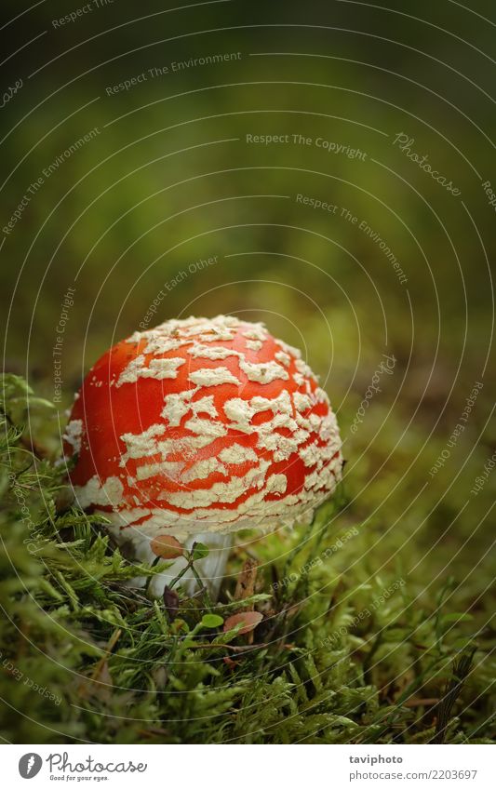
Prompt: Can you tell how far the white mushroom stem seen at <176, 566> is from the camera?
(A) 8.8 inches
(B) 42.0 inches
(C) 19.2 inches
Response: A

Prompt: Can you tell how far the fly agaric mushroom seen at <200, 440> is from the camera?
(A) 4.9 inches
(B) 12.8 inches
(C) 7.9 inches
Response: C

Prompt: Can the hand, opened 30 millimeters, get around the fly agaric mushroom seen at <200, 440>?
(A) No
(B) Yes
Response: A

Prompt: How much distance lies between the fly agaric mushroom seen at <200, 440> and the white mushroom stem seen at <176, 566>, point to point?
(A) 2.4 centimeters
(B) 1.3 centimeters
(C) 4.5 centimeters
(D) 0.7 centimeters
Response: C

